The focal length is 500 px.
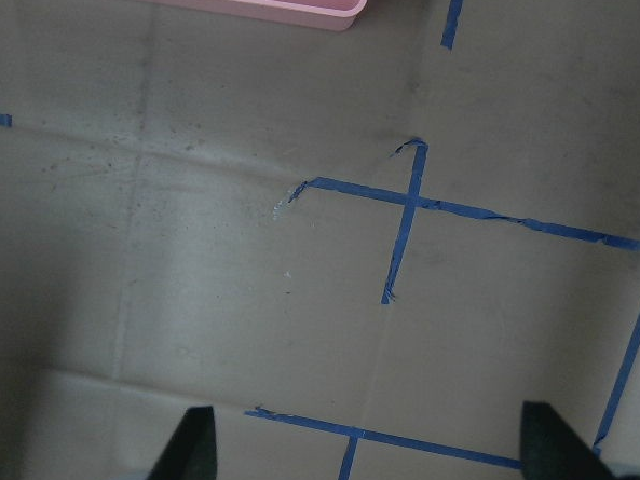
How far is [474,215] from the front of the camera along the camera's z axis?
455 millimetres

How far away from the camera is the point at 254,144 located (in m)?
0.452

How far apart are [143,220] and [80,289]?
0.096 metres

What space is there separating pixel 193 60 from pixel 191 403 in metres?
0.331

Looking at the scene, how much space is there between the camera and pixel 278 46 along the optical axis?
433 mm

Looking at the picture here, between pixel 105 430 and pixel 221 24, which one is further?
pixel 105 430

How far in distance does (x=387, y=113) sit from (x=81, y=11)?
11.08 inches

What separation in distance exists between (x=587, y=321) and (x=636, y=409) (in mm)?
107

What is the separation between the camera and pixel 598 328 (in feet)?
1.545

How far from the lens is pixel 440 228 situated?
459mm

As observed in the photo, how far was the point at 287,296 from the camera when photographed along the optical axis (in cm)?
48.1

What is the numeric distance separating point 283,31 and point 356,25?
63 mm

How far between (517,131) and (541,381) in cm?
24.1

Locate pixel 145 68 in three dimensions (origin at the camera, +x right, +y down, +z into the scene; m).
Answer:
(-0.154, -0.151, 0.444)

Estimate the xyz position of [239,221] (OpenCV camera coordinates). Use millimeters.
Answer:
(-75, -17, 468)

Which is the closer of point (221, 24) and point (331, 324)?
point (221, 24)

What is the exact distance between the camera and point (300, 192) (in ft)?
1.505

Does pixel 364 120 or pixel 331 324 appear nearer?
pixel 364 120

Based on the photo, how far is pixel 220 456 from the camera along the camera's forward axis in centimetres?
52.1

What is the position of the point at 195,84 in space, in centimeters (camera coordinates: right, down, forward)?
(-11.0, -13.7, 44.4)

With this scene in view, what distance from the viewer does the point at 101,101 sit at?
0.452 metres
